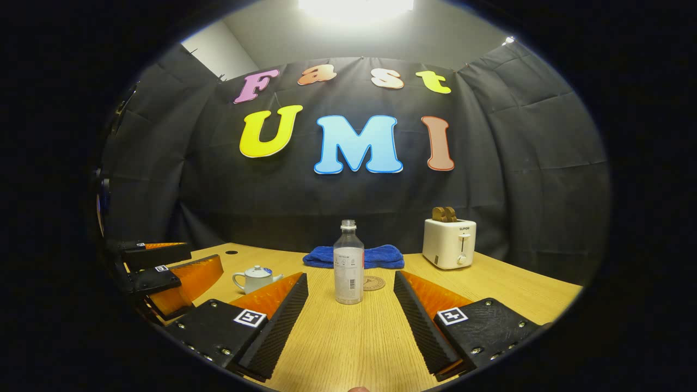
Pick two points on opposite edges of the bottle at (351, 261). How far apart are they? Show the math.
Physical size ≈ 5.4 cm
Edges: (334, 261), (364, 261)
Size in pixels = 364 − 334 = 30 px
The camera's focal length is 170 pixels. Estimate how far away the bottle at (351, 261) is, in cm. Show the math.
Distance from the camera = focal length × physical size ÷ size in pixels = 170 × 5.4 ÷ 30 = 30.6 cm
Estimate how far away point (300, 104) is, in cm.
69.6
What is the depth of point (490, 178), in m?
0.652
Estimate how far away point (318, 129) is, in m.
0.672
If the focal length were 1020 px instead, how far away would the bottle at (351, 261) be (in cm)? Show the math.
Distance from the camera = focal length × physical size ÷ size in pixels = 1020 × 5.4 ÷ 30 = 183.6 cm
